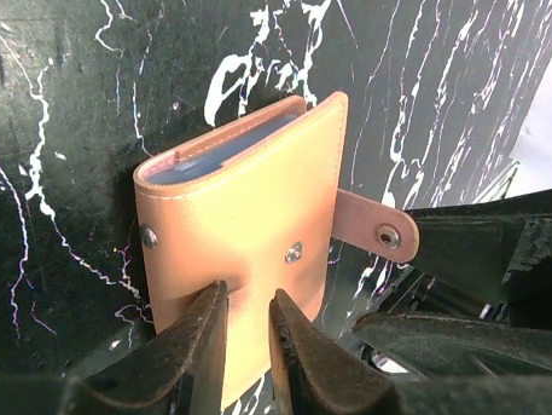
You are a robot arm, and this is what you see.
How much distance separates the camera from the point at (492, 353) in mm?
About 158 millimeters

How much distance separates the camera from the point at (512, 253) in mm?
About 171 millimeters

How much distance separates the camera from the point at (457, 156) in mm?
About 388 millimeters

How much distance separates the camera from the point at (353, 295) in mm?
About 318 millimeters

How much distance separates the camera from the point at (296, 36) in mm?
About 150 millimeters

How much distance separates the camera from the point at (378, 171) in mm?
About 258 millimeters

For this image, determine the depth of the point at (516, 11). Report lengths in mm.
About 347 millimeters

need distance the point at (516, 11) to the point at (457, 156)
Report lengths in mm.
About 108 millimeters

